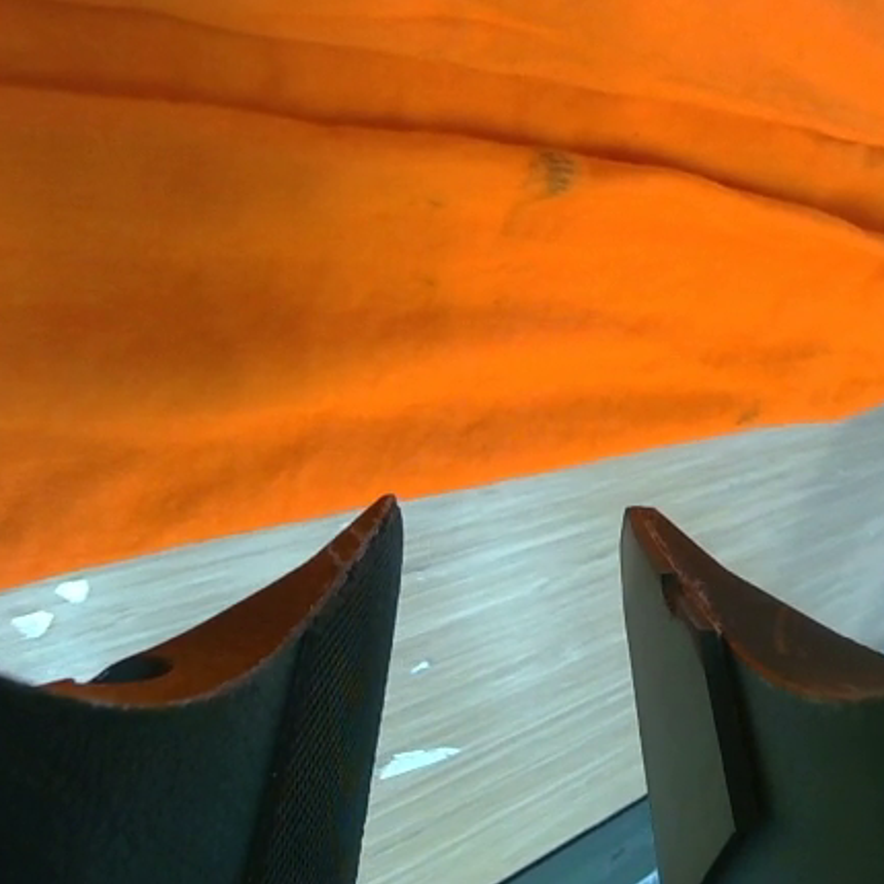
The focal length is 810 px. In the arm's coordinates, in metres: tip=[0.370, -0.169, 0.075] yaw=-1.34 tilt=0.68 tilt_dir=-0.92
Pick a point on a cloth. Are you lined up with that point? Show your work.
Cloth: at (288, 216)
Going straight down, the gripper lands at: (363, 368)
Error right in the image ≈ -0.012 m
Error up in the image ≈ 0.040 m
Image right, in the arm's axes = (cos(yaw), sin(yaw)) = (cos(-1.34), sin(-1.34)) = (0.229, -0.973)
Image up, in the arm's axes = (-sin(yaw), cos(yaw)) = (0.973, 0.229)
Move = error right * image right + error up * image up = -0.012 * (0.229, -0.973) + 0.040 * (0.973, 0.229) = (0.036, 0.021) m
Goal = tip + move = (0.370, -0.169) + (0.036, 0.021) = (0.406, -0.148) m
Length of the move = sqrt(0.036^2 + 0.021^2) = 0.042 m
Lined up (within 0.02 m)? 0.042 >= 0.02, so no
